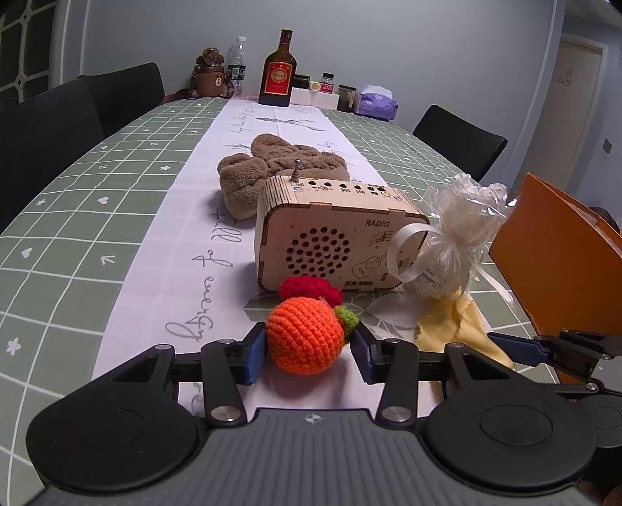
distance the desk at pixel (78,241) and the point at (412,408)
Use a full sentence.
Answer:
The point at (412,408) lies at a distance from the desk at pixel (78,241) of about 27.3cm.
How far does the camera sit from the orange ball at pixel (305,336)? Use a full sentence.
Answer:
The image puts the orange ball at pixel (305,336) at a depth of 12.7cm.
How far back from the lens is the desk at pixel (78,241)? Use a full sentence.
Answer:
The distance from the camera to the desk at pixel (78,241) is 19.5cm.
